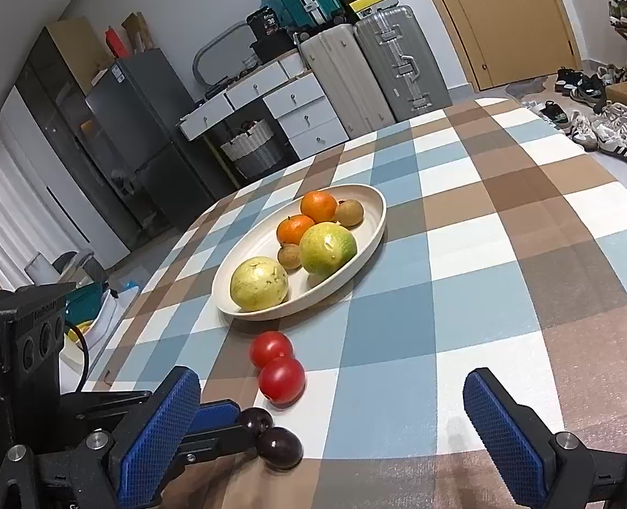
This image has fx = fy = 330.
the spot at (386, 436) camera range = 15.7 cm
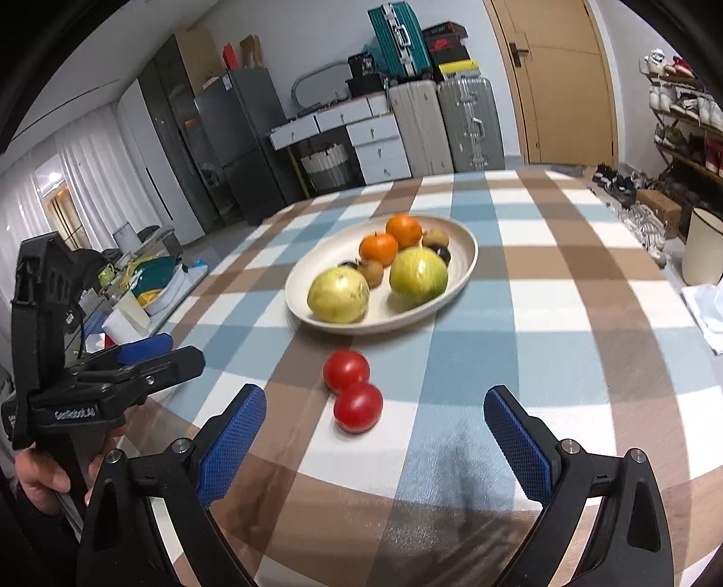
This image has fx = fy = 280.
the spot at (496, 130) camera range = 131.2 cm
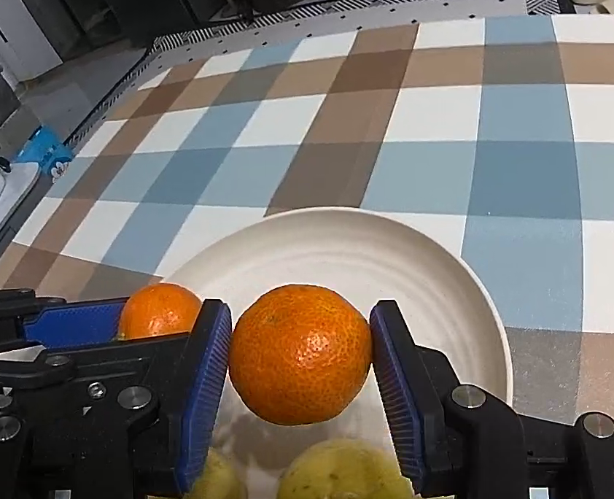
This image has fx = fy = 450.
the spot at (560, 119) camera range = 25.3 cm
